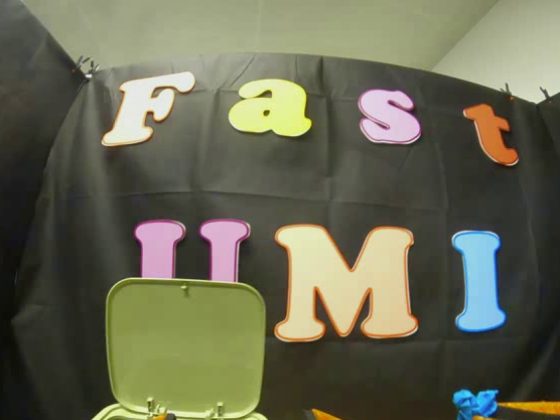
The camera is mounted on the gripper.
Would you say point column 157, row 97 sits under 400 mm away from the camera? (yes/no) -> no
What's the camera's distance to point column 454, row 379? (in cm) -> The camera sees point column 454, row 379 at a depth of 63.7 cm.
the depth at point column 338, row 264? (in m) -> From the viewpoint of this photo, point column 338, row 264 is 0.718 m away.
